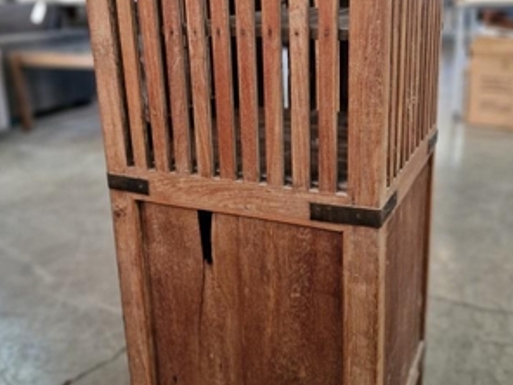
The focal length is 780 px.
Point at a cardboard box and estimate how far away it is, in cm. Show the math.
Position in the image: (503, 80)
Edges: (496, 125), (512, 33)
Size in pixels = sqrt((512 - 496)^2 + (125 - 33)^2) = 93 px
Actual size: about 46.1 cm
Depth = focal length * actual size / size in pixels = 780 * 46.1 / 93 = 386.6 cm
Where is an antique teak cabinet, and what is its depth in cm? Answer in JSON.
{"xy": [269, 111], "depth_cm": 110.2}
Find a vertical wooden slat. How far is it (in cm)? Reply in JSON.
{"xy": [371, 2], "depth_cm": 99.3}
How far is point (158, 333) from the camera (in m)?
1.31
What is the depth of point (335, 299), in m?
1.15
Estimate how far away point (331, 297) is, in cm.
114.7
